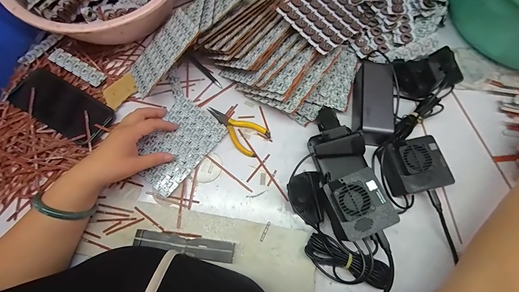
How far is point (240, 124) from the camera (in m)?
0.41
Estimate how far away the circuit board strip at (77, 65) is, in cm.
44.9
